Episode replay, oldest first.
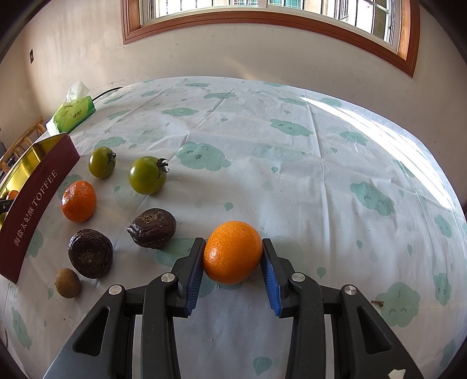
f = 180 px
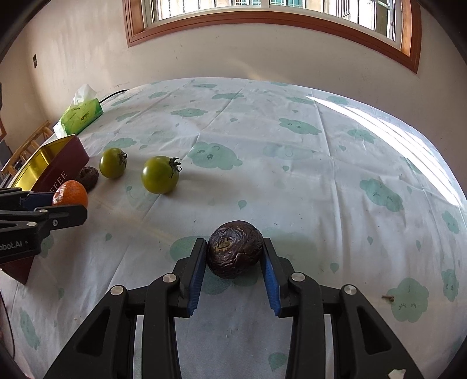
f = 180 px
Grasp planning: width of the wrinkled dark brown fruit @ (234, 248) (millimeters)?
39
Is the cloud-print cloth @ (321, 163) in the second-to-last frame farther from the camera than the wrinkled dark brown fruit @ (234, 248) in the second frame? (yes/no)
yes
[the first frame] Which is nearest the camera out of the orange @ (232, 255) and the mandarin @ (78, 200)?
orange
